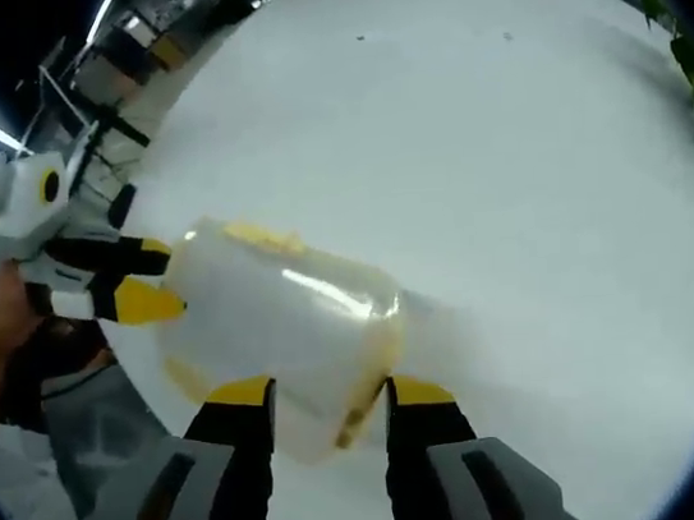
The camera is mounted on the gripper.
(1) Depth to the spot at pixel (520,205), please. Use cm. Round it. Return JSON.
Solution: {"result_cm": 17}
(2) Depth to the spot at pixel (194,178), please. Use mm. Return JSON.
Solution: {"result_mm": 329}
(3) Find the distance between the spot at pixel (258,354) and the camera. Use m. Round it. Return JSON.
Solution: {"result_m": 0.21}
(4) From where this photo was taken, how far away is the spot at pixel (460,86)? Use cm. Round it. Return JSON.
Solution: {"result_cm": 22}
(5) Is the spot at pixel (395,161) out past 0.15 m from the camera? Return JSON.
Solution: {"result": true}
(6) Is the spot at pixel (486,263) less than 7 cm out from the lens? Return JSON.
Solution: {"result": false}
